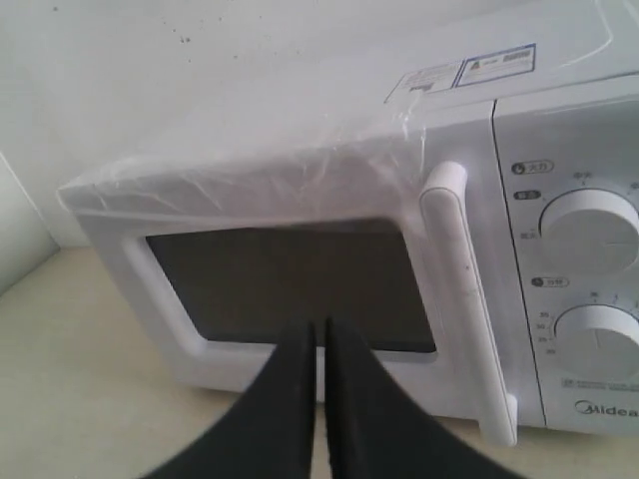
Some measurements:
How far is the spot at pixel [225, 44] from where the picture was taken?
0.656 metres

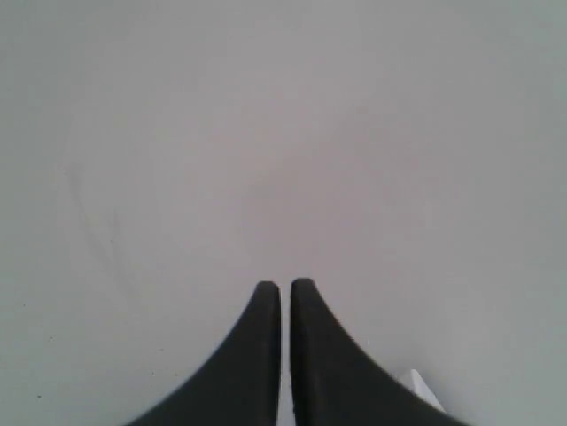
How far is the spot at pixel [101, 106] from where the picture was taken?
0.669 metres

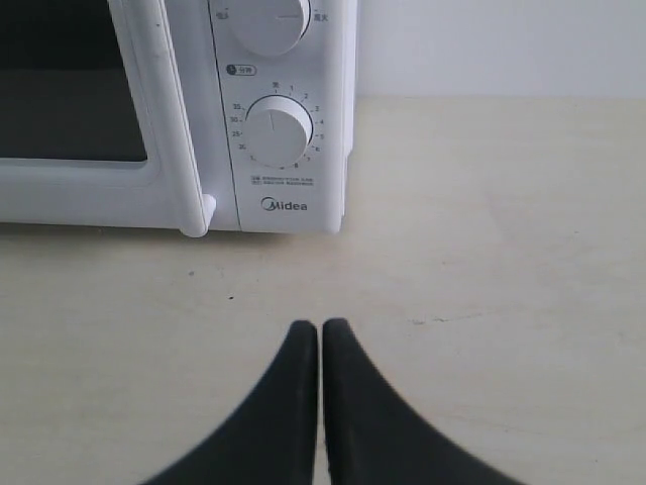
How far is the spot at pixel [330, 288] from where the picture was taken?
0.372 metres

